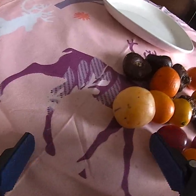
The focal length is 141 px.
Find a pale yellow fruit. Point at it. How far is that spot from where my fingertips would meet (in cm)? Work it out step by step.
Where the fingertips would meet: pixel (91, 131), depth ≈ 13.1 cm
Pale yellow fruit: pixel (133, 107), depth ≈ 12.0 cm
Ahead = object depth − fingertip depth = 12.0 − 13.1 = -1.1 cm
Right of the fingertips ≈ 3.8 cm
Down from the fingertips ≈ -2.3 cm
Straight-line distance = √(ahead² + right² + down²) = √((-1.1)² + 3.8² + (-2.3)²) = 4.6 cm
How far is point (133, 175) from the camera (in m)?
0.118
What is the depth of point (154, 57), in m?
0.181
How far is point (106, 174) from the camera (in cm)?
11.3
